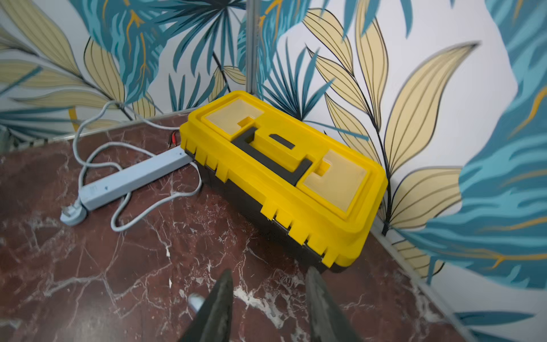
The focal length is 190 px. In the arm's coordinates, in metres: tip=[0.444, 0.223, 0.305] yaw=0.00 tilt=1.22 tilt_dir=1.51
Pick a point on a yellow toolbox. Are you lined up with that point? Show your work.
Yellow toolbox: pixel (302, 185)
Spot straight below the gripper: (241, 333)
Offset right in the picture ≈ 0.065 m
Offset up in the picture ≈ 0.143 m
Picture right, in the arm's axes = (cos(yaw), sin(yaw)) = (cos(0.00), sin(0.00)) = (1.000, 0.000)
Picture up, in the arm's axes = (-sin(yaw), cos(yaw)) = (0.000, 1.000)
Move = offset right × picture right + offset up × picture up = 0.065 × (1.000, 0.000) + 0.143 × (0.000, 1.000) = (0.065, 0.143) m
Target = tip + move = (0.444, 0.223) + (0.065, 0.143) = (0.509, 0.366) m
Length of the move = √(0.065² + 0.143²) = 0.157 m
Lined up (within 0.02 m)? 0.157 ≥ 0.02, so no
